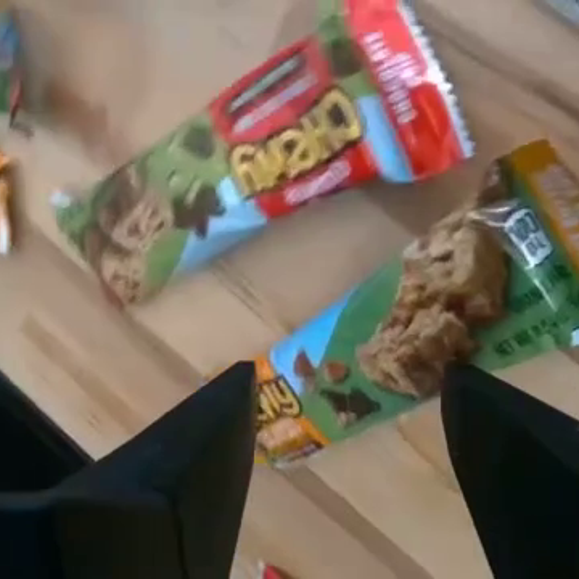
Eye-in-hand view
The alignment correction needed for the green-and-orange bar at x=470, y=306 in the gripper's frame is 2.4 cm right and 1.6 cm up.
The fingertips will meet the red-and-green bar at x=262, y=153 after a gripper-frame move of 1.9 cm left, 4.4 cm up and 2.3 cm forward.
